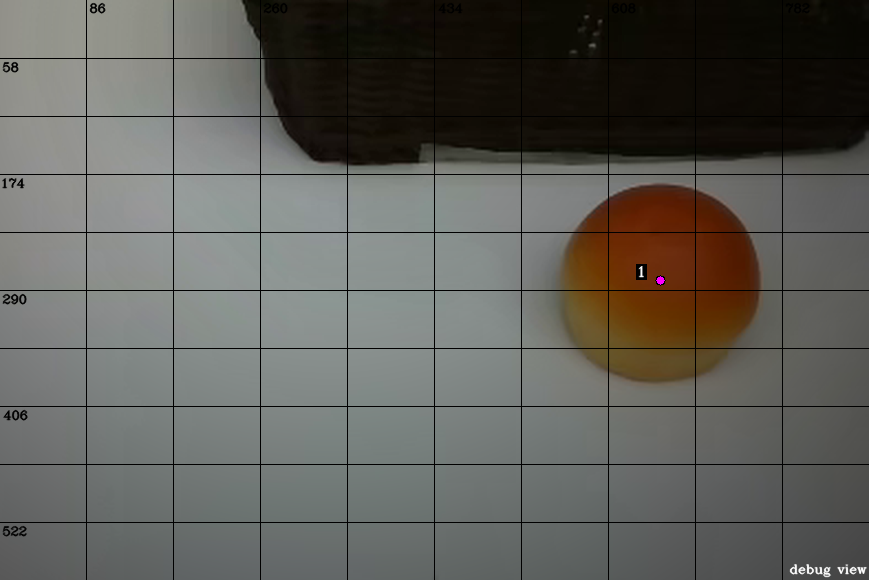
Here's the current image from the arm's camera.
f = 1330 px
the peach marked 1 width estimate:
6.5 centimeters
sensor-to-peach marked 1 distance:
44.3 centimeters
